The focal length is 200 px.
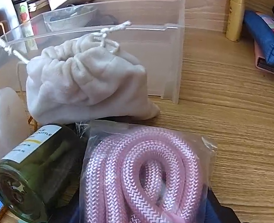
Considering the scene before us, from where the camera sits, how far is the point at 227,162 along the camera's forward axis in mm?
135

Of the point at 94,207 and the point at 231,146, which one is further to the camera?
the point at 231,146

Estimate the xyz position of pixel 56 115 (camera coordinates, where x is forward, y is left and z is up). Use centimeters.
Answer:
(12.3, 5.3, -0.2)

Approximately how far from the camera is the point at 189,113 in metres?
0.179

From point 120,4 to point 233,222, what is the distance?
12.17 inches

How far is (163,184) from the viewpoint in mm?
97

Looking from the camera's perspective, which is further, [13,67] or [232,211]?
[13,67]

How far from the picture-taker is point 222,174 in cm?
12.8

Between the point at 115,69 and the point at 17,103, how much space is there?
90 millimetres

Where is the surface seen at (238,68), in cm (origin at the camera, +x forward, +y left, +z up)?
(24.7, -14.0, 6.5)

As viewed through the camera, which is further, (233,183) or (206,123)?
(206,123)

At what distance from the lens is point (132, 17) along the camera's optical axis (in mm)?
290

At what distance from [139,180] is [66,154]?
0.144 ft

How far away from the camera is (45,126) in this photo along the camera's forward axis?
0.118m

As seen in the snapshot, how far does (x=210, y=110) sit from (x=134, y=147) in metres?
0.106

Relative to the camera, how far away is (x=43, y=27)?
32.3 cm

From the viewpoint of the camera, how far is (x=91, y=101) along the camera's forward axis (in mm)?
112

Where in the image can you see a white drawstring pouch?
(85, 77)
